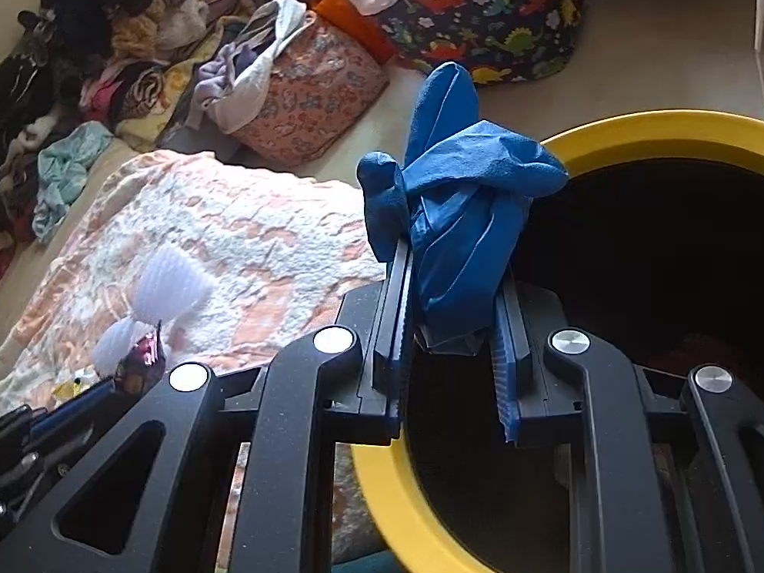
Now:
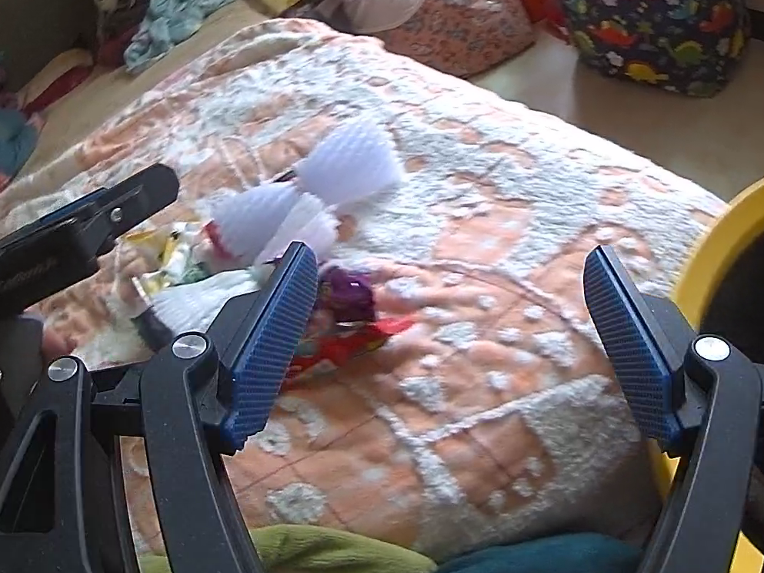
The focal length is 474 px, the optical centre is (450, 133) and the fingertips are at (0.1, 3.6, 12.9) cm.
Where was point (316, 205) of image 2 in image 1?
[145, 329]
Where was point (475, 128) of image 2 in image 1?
[256, 221]
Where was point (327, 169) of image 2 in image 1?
[147, 297]
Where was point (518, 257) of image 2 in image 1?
[284, 328]
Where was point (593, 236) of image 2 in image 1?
[335, 293]
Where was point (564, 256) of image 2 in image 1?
[316, 318]
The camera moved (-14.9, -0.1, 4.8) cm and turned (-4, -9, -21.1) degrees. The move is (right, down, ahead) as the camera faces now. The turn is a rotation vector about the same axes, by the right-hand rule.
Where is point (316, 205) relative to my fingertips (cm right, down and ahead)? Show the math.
Same point in image 1: (145, 329)
Lens distortion: too large to triangulate
Depth by eye ≈ 30.7 cm
Right of the camera ≈ -9.0 cm
Down from the camera ≈ 4.8 cm
Offset = (right, down, depth) - fingertips = (-9.0, 4.8, 30.7) - (0.1, 3.6, 12.9) = (-9.1, 1.2, 17.8) cm
Between the fingers? no
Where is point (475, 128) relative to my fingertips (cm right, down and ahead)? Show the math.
Same point in image 1: (256, 221)
Lens distortion: too large to triangulate
Depth by eye ≈ 39.4 cm
Right of the camera = (x - centre x) × depth / focal length = (475 - 450) × 39.4 / 474 = 2.1 cm
Down from the camera = (y - centre y) × depth / focal length = (128 - 133) × 39.4 / 474 = -0.4 cm
Offset = (right, down, depth) - fingertips = (2.1, -0.4, 39.4) - (0.1, 3.6, 12.9) = (2.0, -4.0, 26.5) cm
Between the fingers? no
